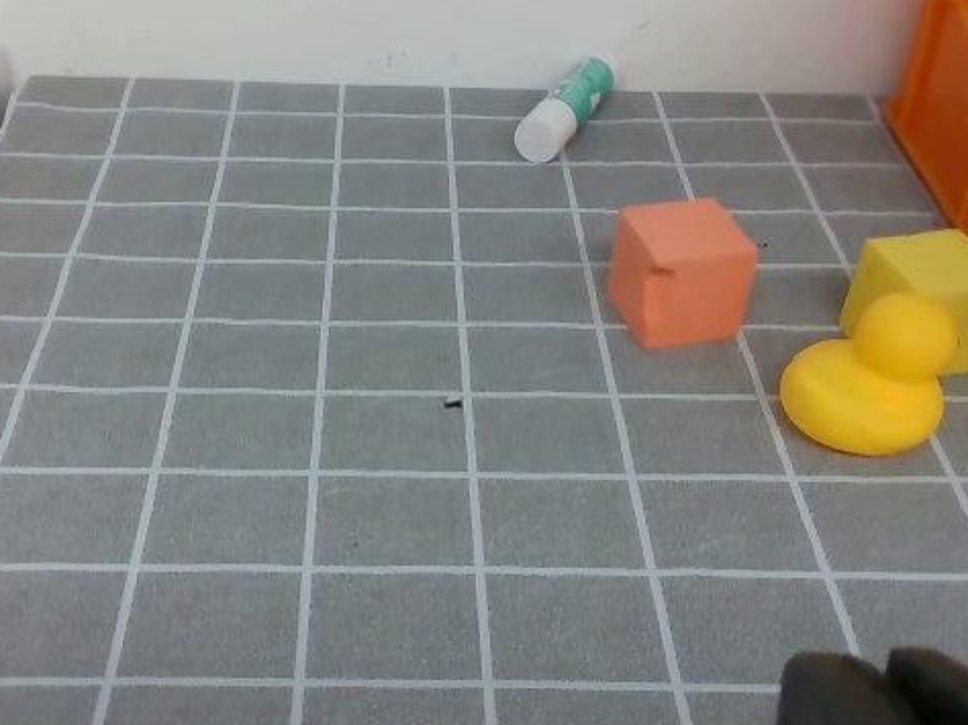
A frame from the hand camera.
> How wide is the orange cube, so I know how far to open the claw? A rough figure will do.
5 centimetres, roughly.
